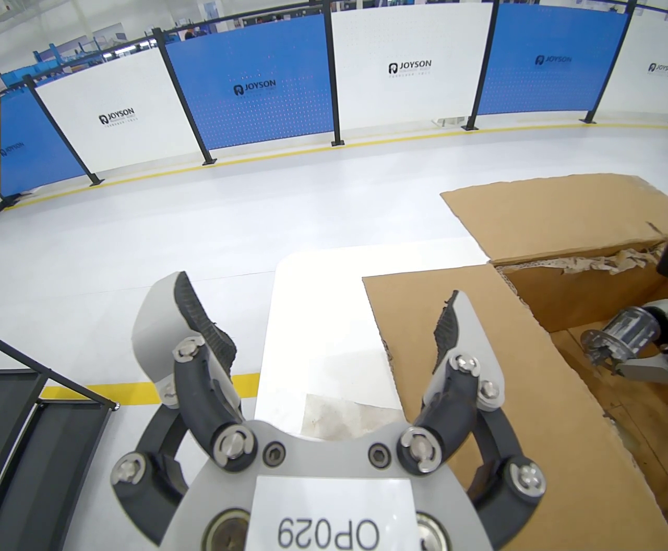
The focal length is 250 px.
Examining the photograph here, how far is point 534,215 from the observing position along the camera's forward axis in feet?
0.865

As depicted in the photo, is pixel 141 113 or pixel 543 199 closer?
pixel 543 199

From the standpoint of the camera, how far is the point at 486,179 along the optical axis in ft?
6.236

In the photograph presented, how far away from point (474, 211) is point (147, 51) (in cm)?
311.5

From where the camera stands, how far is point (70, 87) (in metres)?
2.100

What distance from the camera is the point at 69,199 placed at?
7.987 ft

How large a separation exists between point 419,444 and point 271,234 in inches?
65.71

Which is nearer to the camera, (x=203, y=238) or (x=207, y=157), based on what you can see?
(x=203, y=238)

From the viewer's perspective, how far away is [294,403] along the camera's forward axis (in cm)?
31.8

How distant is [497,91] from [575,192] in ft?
10.156

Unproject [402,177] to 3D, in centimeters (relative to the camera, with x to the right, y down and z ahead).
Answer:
(64.5, -85.3, 202.8)

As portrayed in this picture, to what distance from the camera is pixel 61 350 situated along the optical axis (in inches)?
46.61

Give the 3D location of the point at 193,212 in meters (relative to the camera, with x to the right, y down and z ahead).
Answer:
(-1.031, -0.554, 1.959)

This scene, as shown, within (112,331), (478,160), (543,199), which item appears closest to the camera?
(543,199)

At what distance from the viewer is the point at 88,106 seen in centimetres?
222.9

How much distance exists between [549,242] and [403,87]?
2823mm

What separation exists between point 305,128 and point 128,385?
8.543 ft

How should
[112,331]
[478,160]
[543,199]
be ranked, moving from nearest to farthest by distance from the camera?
[543,199]
[112,331]
[478,160]

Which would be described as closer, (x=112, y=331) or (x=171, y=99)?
(x=112, y=331)

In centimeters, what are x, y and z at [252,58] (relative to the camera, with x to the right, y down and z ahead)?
(-62.8, -197.5, 210.8)

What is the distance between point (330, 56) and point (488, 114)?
5.665ft

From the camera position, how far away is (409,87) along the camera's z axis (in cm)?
232.0

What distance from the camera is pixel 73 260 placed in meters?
1.690
